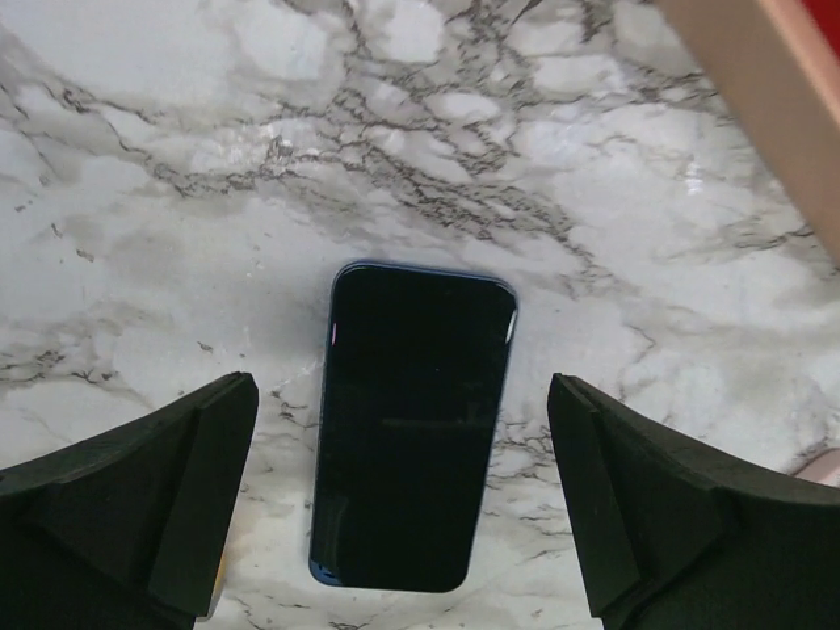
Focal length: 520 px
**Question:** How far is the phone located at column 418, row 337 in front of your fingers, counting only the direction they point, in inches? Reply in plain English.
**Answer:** Depth-wise, along the approach, the phone located at column 418, row 337 lies in front of the fingers by 1.6 inches.

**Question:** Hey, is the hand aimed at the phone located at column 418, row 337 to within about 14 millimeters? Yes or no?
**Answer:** No.

